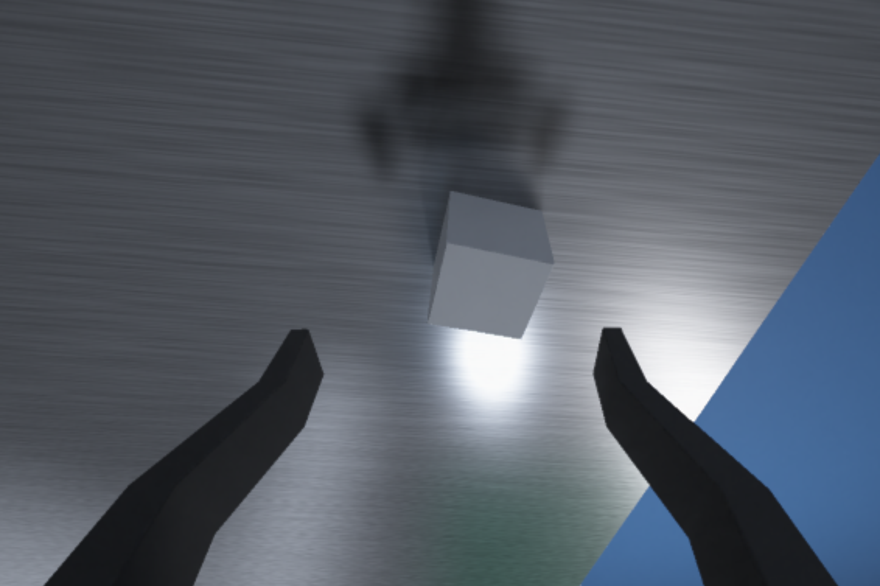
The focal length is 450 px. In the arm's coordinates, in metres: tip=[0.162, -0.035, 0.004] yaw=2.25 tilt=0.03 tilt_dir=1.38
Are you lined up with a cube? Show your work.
Cube: pixel (488, 266)
Going straight down, the gripper lands at: (458, 282)
Gap right in the image ≈ 0.011 m
Gap up in the image ≈ 0.008 m
Image right, in the arm's axes = (cos(yaw), sin(yaw)) = (cos(2.25), sin(2.25)) = (-0.628, 0.778)
Image up, in the arm's axes = (-sin(yaw), cos(yaw)) = (-0.778, -0.628)
Move = gap right × image right + gap up × image up = 0.011 × (-0.628, 0.778) + 0.008 × (-0.778, -0.628) = (-0.013, 0.004) m
Target = tip + move = (0.162, -0.035) + (-0.013, 0.004) = (0.149, -0.031) m
Length of the move = √((-0.013)² + 0.004²) = 0.014 m
Lined up (within 0.02 m)? 0.014 < 0.02, so yes
